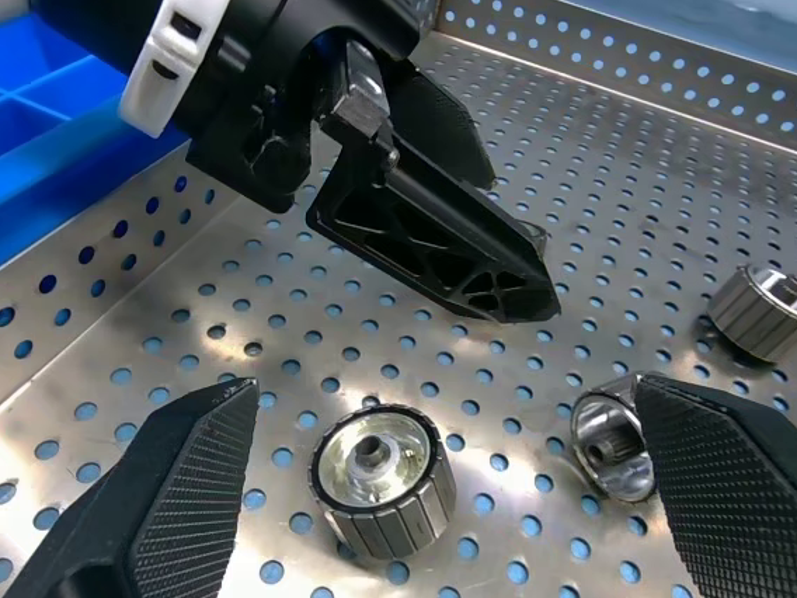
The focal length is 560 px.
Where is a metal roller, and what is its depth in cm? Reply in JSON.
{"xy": [382, 482], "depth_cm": 14.9}
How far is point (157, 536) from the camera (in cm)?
6.2
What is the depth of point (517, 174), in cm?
30.8
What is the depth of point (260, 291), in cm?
22.6
